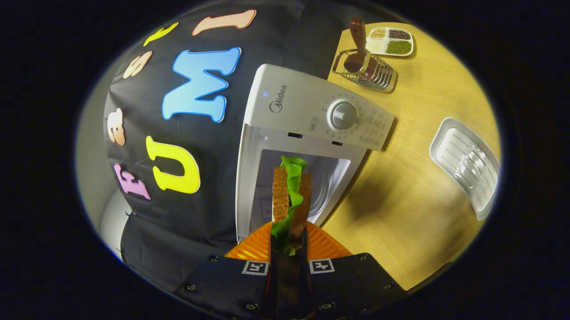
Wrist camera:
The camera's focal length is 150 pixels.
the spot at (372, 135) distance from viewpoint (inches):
7.3
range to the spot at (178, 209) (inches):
23.3
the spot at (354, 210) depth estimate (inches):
11.4
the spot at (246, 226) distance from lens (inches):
10.5
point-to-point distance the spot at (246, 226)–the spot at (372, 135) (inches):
11.9
